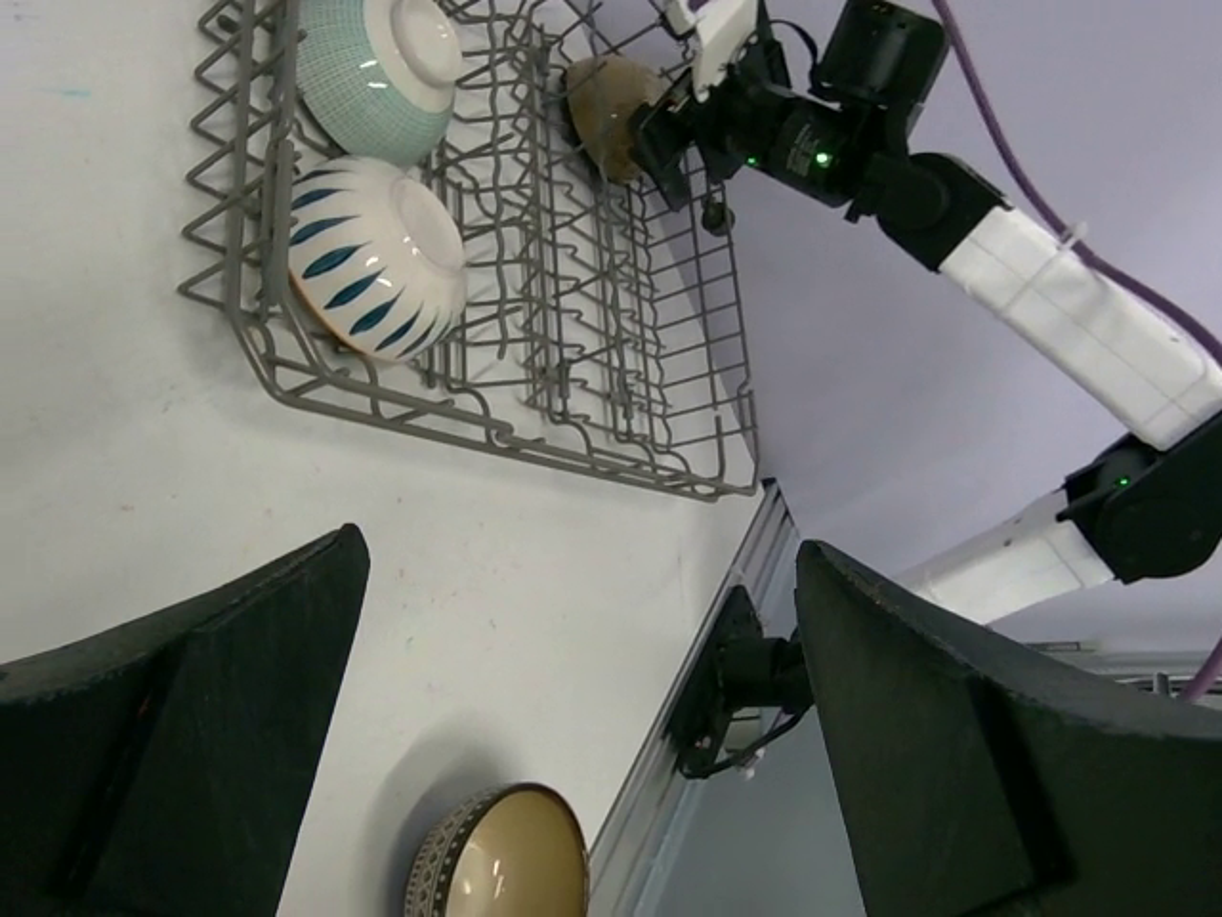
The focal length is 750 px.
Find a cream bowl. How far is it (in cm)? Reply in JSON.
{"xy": [375, 243], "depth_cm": 36.0}
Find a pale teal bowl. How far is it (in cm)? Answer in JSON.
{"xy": [379, 62], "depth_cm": 40.2}
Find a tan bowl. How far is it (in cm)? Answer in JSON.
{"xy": [506, 854], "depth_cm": 42.0}
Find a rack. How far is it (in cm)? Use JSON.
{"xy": [592, 362], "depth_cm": 62.2}
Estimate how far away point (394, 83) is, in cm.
40.9
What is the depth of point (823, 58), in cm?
46.9
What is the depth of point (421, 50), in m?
0.41
